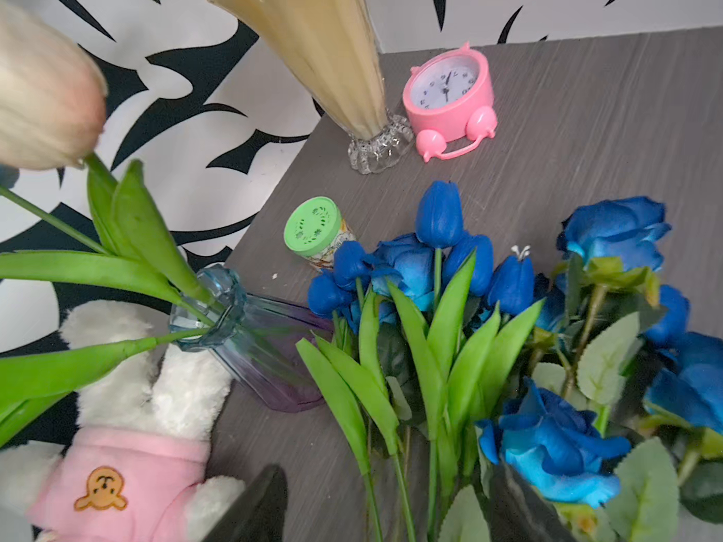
Input: How far is the plush bunny at 120,503 displaced vertically from the end effector's aim, in the end effector frame?
Output: 7.4 inches down
Input: Whether the plush bunny at 120,503 is to the gripper's right.
Output: no
Input: Sideways move to line up with the purple vase at 258,329, please.
Output: 3.5 inches to the left
Input: In this image, is the deep-blue fabric rose at 717,391 less than 3.1 inches from the tips of the fingers?
Output: no
